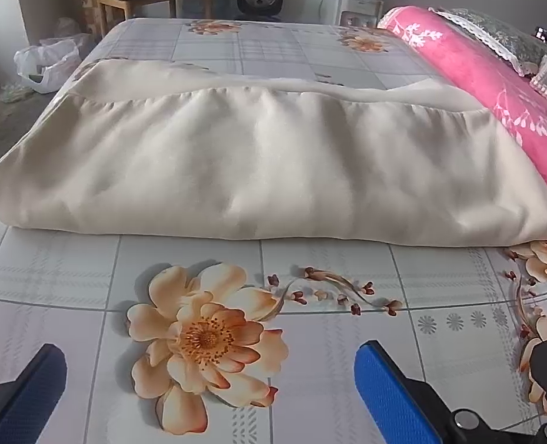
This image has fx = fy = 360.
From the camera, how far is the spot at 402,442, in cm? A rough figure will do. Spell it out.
Seven centimetres
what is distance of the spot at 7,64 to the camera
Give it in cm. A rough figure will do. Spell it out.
One hundred twenty-eight centimetres
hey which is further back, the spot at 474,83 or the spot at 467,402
The spot at 474,83
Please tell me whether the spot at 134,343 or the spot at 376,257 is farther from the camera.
The spot at 376,257
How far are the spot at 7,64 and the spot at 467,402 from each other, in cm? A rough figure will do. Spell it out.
One hundred ninety-eight centimetres
